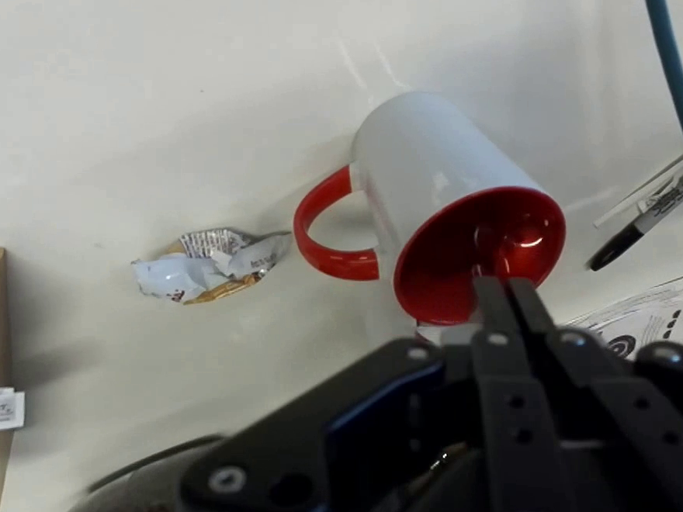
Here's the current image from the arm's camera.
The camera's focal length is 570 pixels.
> Point 240,461 and point 297,204: how much farther off is the second one in cm? Answer in JSON.
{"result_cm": 26.8}
> Point 678,163 and point 217,418: how much farther off is the second one in cm? Answer in JSON.
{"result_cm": 7.6}
> Point 210,196 and point 57,451: how much farther off is the second one in cm? Answer in JSON.
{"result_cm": 12.2}
> the depth at point 214,461 in cm? Answer in JSON.
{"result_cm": 9.2}
> what's the real distance point 214,461 to point 217,418
Use cm. Answer in JSON.
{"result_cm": 41.5}
